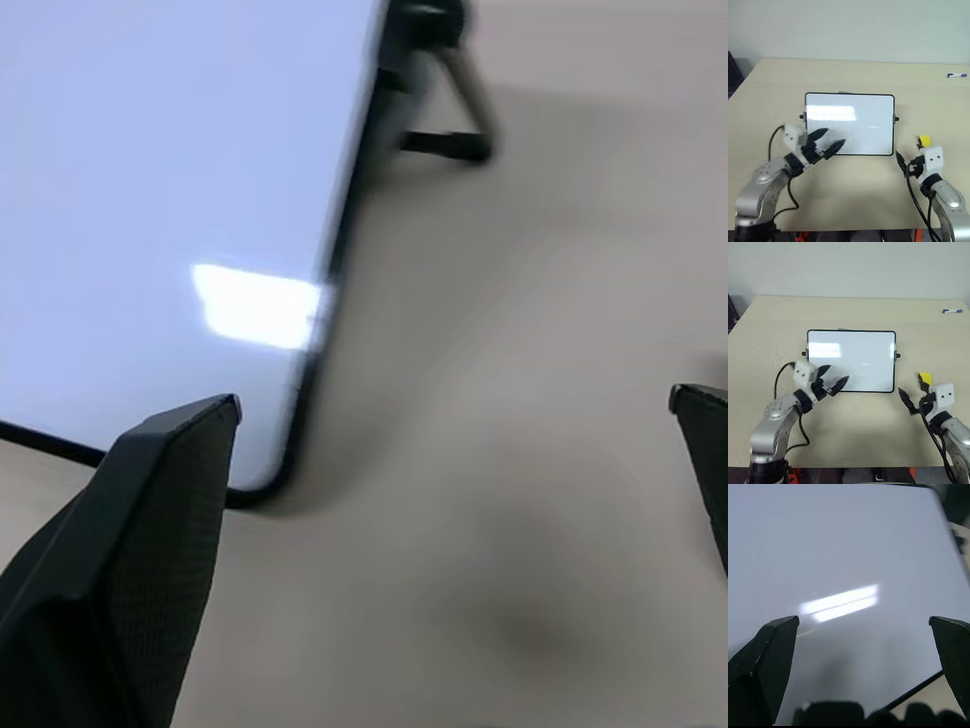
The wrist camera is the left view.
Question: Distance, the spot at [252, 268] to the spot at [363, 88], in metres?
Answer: 0.051 metres

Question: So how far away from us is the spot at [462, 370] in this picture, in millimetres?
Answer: 179 millimetres

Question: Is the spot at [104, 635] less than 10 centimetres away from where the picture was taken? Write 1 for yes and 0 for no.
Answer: 1

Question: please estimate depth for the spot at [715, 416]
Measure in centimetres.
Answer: 9.1 centimetres

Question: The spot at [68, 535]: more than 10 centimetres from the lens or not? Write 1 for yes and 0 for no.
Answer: 0

